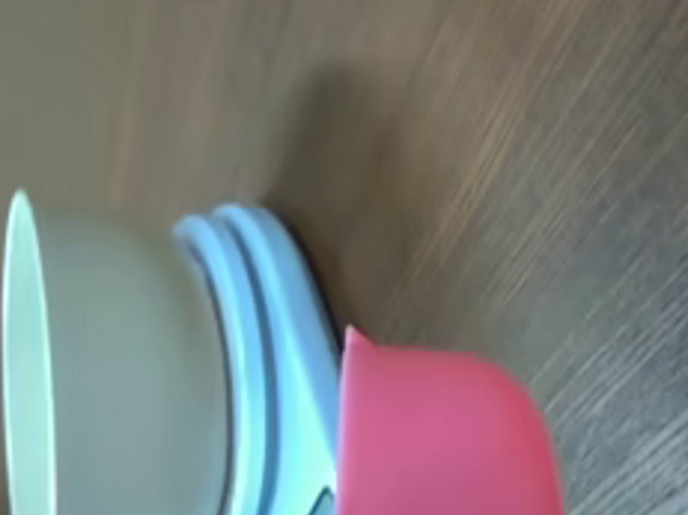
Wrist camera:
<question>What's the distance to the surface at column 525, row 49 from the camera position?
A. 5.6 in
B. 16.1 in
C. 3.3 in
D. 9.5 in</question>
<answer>D</answer>
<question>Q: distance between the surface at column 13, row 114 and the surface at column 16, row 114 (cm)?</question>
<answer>0.2 cm</answer>
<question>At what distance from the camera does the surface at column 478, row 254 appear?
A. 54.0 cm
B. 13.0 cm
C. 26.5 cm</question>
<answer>C</answer>
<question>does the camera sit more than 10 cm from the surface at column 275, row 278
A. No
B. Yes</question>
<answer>B</answer>
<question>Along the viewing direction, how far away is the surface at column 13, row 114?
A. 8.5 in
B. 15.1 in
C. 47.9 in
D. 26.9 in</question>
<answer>D</answer>
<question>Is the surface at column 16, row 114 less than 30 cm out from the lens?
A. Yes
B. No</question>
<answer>B</answer>
